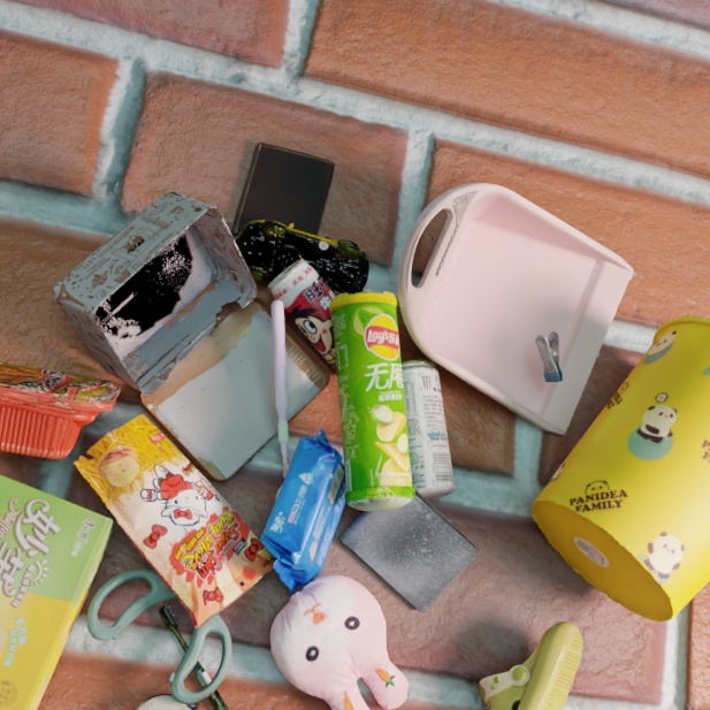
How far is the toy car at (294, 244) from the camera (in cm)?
117.5
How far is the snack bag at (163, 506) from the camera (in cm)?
105.9
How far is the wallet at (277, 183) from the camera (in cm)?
121.4
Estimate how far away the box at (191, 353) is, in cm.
110.7
